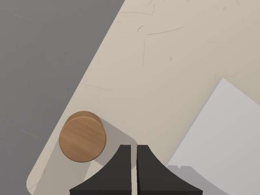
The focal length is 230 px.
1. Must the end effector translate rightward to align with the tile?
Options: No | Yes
Yes
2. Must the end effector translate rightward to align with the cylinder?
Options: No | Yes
No
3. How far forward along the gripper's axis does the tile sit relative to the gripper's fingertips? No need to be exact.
5 centimetres.
